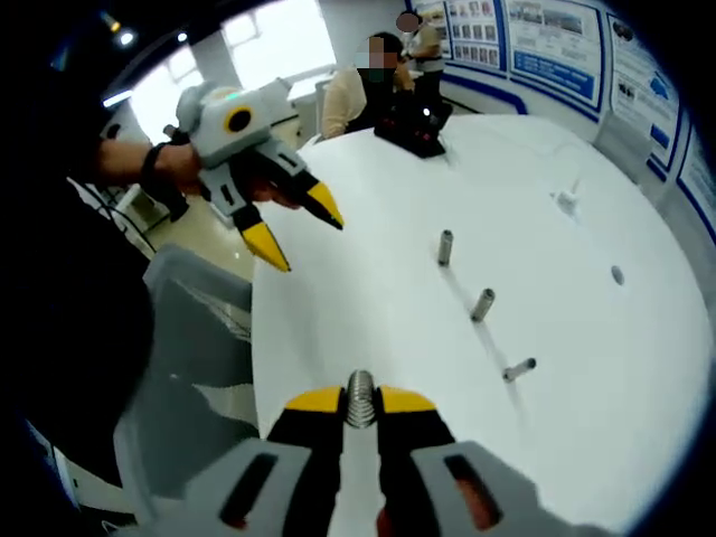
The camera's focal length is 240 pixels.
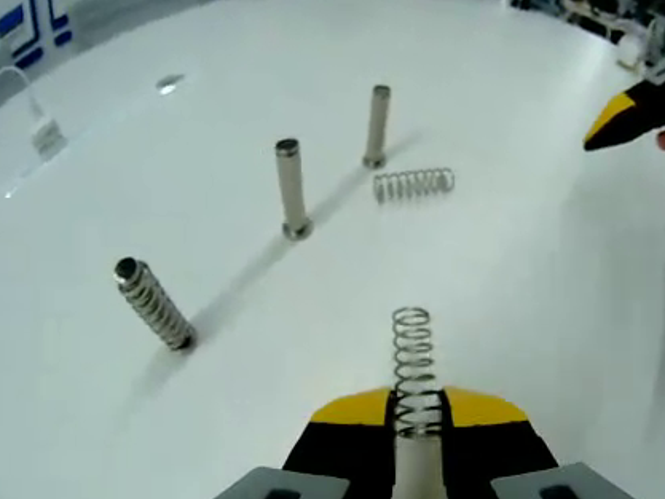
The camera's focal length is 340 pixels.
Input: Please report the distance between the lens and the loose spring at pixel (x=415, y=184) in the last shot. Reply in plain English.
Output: In camera coordinates, the loose spring at pixel (x=415, y=184) in the last shot has a depth of 0.213 metres.
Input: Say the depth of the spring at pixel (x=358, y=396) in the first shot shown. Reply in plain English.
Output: The camera's distance to the spring at pixel (x=358, y=396) in the first shot shown comes out to 0.108 metres.
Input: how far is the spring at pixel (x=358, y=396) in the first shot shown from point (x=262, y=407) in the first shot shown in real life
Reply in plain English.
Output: Measured in 3D, the distance from point (x=262, y=407) in the first shot shown to the spring at pixel (x=358, y=396) in the first shot shown is 0.197 metres.
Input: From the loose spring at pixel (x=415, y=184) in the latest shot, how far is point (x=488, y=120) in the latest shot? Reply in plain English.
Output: From the loose spring at pixel (x=415, y=184) in the latest shot to point (x=488, y=120) in the latest shot it is 0.137 metres.
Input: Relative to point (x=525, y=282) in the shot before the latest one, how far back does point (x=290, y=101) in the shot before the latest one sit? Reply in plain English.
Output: Point (x=290, y=101) in the shot before the latest one is farther from the camera than point (x=525, y=282) in the shot before the latest one by 1.178 metres.
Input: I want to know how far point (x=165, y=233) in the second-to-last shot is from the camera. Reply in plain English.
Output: The depth at point (x=165, y=233) in the second-to-last shot is 2.194 metres.
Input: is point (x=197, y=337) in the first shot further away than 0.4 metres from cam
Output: no
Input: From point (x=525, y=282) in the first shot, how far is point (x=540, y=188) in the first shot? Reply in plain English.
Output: The real-world distance between point (x=525, y=282) in the first shot and point (x=540, y=188) in the first shot is approximately 0.259 metres.
